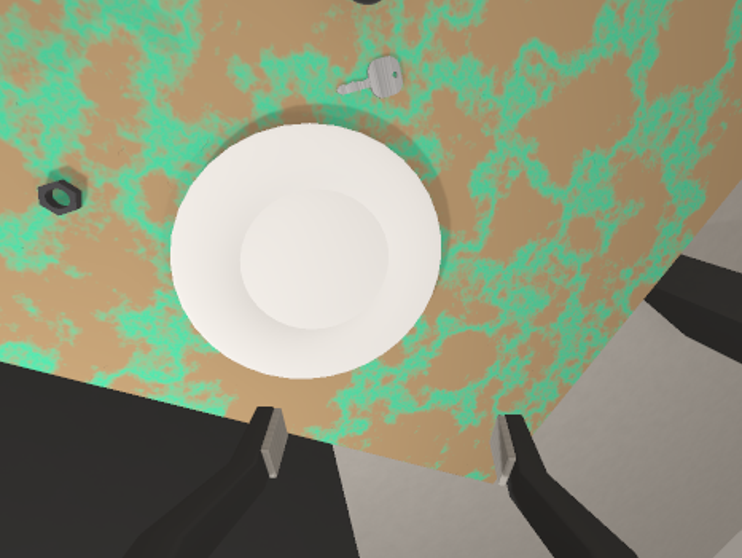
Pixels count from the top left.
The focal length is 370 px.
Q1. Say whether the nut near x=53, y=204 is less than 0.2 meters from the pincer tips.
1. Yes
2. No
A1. 2.

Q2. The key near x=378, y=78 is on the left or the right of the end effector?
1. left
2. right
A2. 1.

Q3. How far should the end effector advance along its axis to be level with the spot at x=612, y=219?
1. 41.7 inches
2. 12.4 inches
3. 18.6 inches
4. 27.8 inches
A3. 2.

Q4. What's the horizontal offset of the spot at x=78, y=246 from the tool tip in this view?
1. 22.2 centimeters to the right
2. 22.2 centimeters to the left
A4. 2.

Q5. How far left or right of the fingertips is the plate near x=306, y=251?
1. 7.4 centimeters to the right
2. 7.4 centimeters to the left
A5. 2.

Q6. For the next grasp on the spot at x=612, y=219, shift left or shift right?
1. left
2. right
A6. 2.

